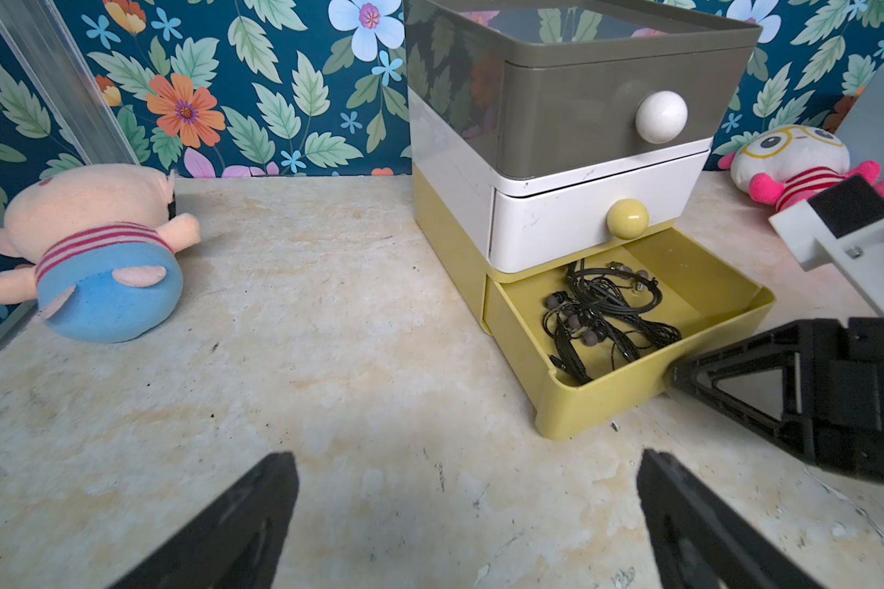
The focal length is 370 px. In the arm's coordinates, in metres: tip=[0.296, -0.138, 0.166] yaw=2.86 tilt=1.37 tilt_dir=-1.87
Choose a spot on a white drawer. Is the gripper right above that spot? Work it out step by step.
White drawer: pixel (544, 227)
Where the gripper would land: below the picture
Gap right in the picture ≈ 0.051 m
Gap up in the picture ≈ 0.172 m
Picture right, in the arm's axes = (cos(yaw), sin(yaw)) = (cos(2.86), sin(2.86)) = (-0.961, 0.278)
Picture up, in the arm's axes = (-sin(yaw), cos(yaw)) = (-0.278, -0.961)
Move = gap right × picture right + gap up × picture up = 0.051 × (-0.961, 0.278) + 0.172 × (-0.278, -0.961) = (-0.097, -0.151) m
New position = tip + move = (0.296, -0.138) + (-0.097, -0.151) = (0.199, -0.289) m
Distance to move = √((-0.097)² + (-0.151)²) = 0.179 m
Lined up (within 0.02 m)? 0.179 ≥ 0.02, so no
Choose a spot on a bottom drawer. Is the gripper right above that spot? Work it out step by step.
Bottom drawer: pixel (716, 305)
Where the gripper would land: below the picture
Gap right in the picture ≈ 0.217 m
Gap up in the picture ≈ 0.183 m
Picture right, in the arm's axes = (cos(yaw), sin(yaw)) = (cos(2.86), sin(2.86)) = (-0.961, 0.278)
Picture up, in the arm's axes = (-sin(yaw), cos(yaw)) = (-0.278, -0.961)
Move = gap right × picture right + gap up × picture up = 0.217 × (-0.961, 0.278) + 0.183 × (-0.278, -0.961) = (-0.259, -0.116) m
New position = tip + move = (0.296, -0.138) + (-0.259, -0.116) = (0.037, -0.254) m
Distance to move = √((-0.259)² + (-0.116)²) = 0.284 m
Lined up (within 0.02 m)? 0.284 ≥ 0.02, so no
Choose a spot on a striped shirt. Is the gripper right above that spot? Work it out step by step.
Striped shirt: pixel (114, 234)
Where the gripper would land: below the picture
Gap right in the picture ≈ -0.273 m
Gap up in the picture ≈ 0.193 m
Picture right, in the arm's axes = (cos(yaw), sin(yaw)) = (cos(2.86), sin(2.86)) = (-0.961, 0.278)
Picture up, in the arm's axes = (-sin(yaw), cos(yaw)) = (-0.278, -0.961)
Move = gap right × picture right + gap up × picture up = -0.273 × (-0.961, 0.278) + 0.193 × (-0.278, -0.961) = (0.209, -0.261) m
New position = tip + move = (0.296, -0.138) + (0.209, -0.261) = (0.505, -0.399) m
Distance to move = √(0.209² + (-0.261)²) = 0.334 m
Lined up (within 0.02 m)? 0.334 ≥ 0.02, so no
